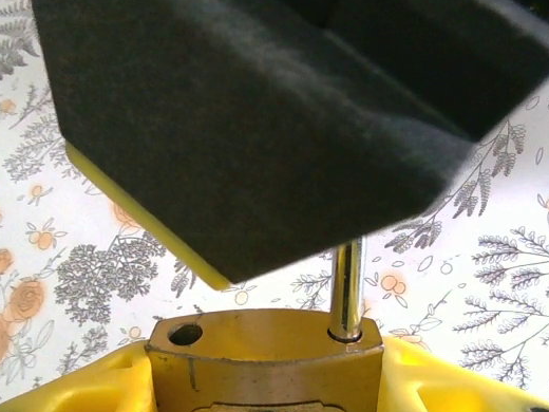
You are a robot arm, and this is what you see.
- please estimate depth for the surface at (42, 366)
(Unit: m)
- about 0.264 metres
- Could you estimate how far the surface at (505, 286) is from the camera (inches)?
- about 8.7 inches
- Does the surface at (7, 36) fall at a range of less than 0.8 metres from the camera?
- yes
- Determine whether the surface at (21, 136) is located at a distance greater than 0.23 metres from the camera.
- yes
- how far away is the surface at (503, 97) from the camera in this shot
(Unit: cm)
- about 3.6 centimetres
